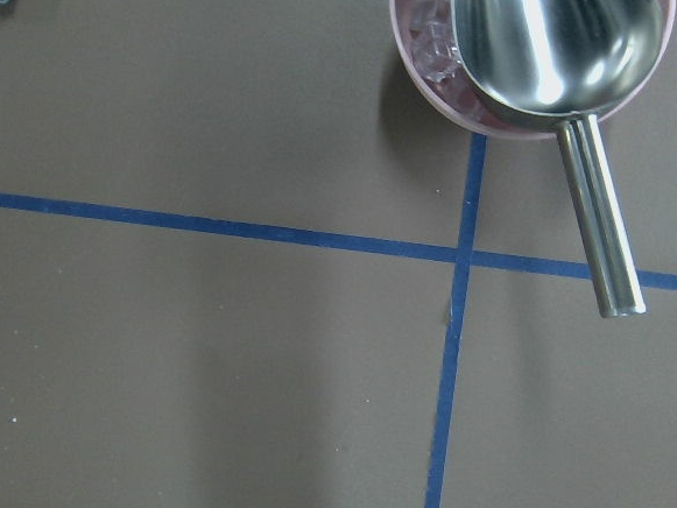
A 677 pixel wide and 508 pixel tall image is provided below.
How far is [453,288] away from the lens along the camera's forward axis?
1.181ft

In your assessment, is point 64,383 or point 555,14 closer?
point 555,14

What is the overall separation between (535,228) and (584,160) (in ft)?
0.350

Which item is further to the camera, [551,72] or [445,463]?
[445,463]

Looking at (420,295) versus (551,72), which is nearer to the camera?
(551,72)

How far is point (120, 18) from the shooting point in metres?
0.372

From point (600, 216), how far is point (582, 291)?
12.0cm

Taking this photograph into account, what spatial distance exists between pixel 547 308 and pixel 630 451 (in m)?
0.109

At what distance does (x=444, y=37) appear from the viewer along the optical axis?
319mm

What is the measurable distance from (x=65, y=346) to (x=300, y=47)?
262mm

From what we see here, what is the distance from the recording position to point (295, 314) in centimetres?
36.5

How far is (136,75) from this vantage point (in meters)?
0.371

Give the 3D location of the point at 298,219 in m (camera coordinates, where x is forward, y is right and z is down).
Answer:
(0.365, -0.027, -0.023)

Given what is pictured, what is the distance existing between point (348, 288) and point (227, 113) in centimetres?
14.5

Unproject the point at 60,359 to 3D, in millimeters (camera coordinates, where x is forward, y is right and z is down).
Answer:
(374, -195, 74)

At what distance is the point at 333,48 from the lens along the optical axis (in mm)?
364

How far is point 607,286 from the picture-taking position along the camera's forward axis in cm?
24.7

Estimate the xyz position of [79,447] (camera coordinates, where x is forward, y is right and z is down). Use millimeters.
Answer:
(373, -181, 136)

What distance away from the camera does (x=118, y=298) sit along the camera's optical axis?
1.219 feet

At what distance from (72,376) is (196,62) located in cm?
23.4

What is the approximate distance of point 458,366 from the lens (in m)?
0.360
